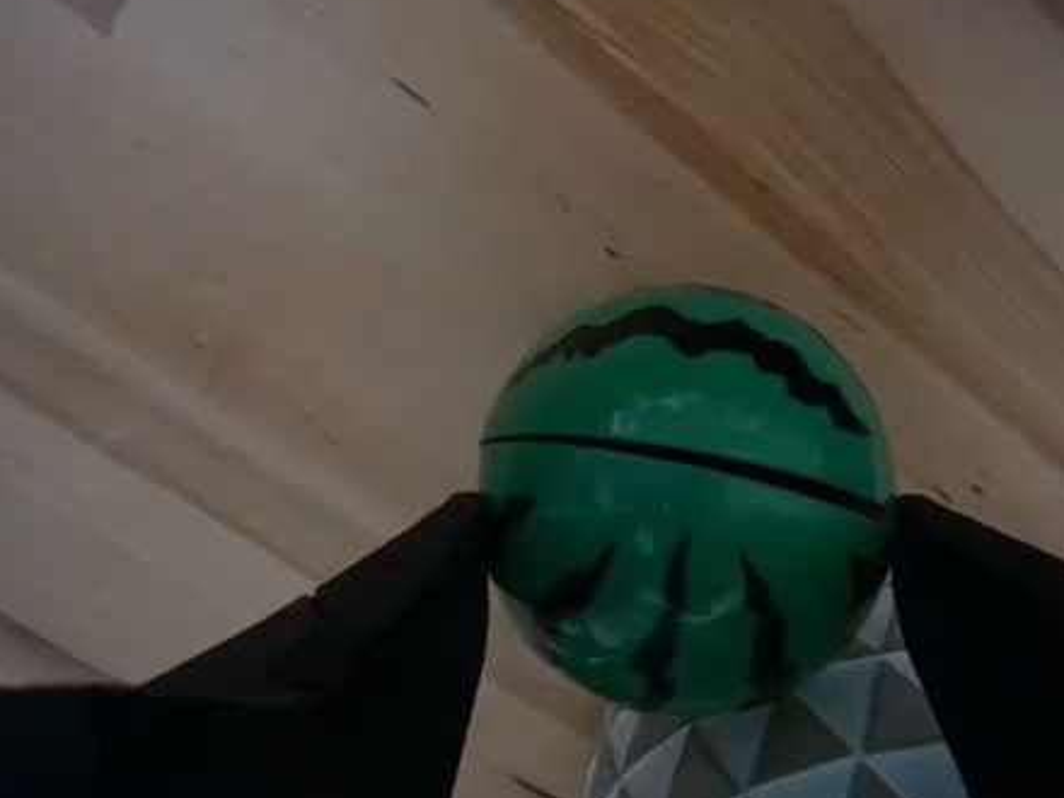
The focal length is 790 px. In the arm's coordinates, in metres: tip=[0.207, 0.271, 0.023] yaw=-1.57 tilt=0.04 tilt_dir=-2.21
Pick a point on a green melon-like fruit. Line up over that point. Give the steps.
Green melon-like fruit: at (687, 506)
Spot straight below the gripper: (692, 540)
Error right in the picture ≈ -0.003 m
Error up in the picture ≈ 0.012 m
Picture right, in the arm's axes = (cos(yaw), sin(yaw)) = (cos(-1.57), sin(-1.57)) = (0.001, -1.000)
Picture up, in the arm's axes = (-sin(yaw), cos(yaw)) = (1.000, 0.001)
Move = error right * picture right + error up * picture up = -0.003 * (0.001, -1.000) + 0.012 * (1.000, 0.001) = (0.012, 0.003) m
Target = tip + move = (0.207, 0.271) + (0.012, 0.003) = (0.219, 0.274) m
Distance to move = sqrt(0.012^2 + 0.003^2) = 0.012 m
Lined up to begin with (within 0.02 m)? 0.012 < 0.02, so yes
